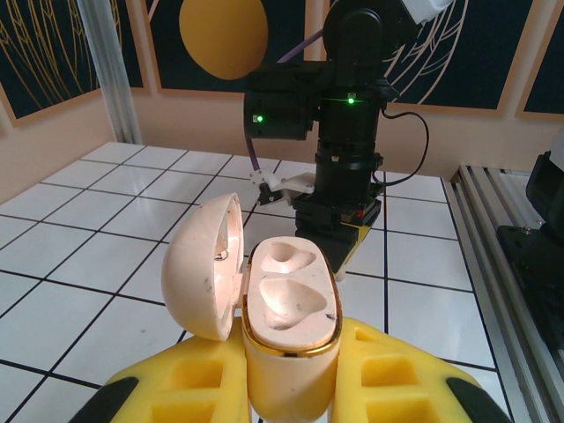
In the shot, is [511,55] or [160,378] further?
[511,55]

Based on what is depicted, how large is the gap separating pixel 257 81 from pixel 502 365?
34.8 cm

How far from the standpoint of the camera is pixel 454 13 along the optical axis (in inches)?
21.81

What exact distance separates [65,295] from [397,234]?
426mm

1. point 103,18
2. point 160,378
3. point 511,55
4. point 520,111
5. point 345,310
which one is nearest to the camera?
point 160,378

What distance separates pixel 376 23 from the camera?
25.4 cm

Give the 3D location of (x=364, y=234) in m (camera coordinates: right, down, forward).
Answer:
(0.089, 0.023, 0.371)

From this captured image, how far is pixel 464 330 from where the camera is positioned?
0.36 metres

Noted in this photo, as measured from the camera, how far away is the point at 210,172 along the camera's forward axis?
65.1 cm

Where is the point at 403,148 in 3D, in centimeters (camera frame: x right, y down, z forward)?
(24.3, -12.8, 68.7)

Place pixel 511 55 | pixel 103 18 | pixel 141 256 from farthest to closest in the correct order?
pixel 103 18
pixel 511 55
pixel 141 256

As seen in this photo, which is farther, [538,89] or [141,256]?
[538,89]

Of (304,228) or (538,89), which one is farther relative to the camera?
(538,89)

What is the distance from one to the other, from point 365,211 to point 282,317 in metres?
0.28

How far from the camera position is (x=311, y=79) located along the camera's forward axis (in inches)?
12.15

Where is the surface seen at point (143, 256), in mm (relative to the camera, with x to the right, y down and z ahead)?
(-178, 56, 451)

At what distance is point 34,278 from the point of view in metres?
0.42

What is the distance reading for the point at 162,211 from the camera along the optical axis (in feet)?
1.77

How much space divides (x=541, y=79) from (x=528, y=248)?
13.07 inches

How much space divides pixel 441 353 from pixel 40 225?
55.1cm

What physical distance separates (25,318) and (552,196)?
56.4cm

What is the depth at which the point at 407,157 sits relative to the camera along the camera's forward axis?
69.3 cm

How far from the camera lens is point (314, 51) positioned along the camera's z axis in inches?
25.08
